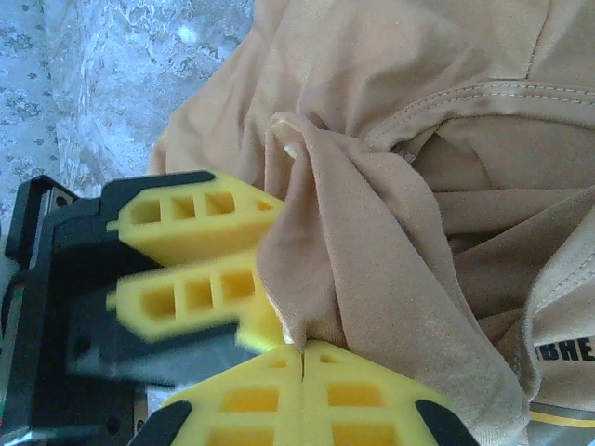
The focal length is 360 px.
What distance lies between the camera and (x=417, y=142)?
6.13 inches

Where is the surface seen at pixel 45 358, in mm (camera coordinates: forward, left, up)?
(97, 68, -36)

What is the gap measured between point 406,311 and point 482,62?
10.4cm

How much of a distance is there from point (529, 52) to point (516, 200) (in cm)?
5.4

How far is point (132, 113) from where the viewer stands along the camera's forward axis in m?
0.387

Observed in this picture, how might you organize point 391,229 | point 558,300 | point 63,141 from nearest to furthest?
1. point 391,229
2. point 558,300
3. point 63,141

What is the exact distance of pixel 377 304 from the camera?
0.301 ft

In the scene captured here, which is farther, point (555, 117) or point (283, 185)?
point (283, 185)

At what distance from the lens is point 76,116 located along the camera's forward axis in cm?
52.1

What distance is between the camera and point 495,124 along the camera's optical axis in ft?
0.477

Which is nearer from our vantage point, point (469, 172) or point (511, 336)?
point (511, 336)

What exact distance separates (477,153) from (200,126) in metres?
0.184

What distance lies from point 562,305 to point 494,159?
0.198ft

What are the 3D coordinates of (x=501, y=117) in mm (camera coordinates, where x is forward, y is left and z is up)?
(143, -81, 42)

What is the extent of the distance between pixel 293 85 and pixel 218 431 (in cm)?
16.6

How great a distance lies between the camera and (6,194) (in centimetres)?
61.8

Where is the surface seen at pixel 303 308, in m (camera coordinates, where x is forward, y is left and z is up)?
(0.090, -0.001, -0.021)

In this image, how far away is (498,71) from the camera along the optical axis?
0.443ft

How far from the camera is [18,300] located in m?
0.109

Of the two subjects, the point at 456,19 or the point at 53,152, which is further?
the point at 53,152

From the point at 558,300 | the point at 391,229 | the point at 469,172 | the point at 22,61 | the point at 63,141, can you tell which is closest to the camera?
the point at 391,229

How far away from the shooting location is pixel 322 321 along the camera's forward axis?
0.090 metres

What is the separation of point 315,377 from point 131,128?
395mm
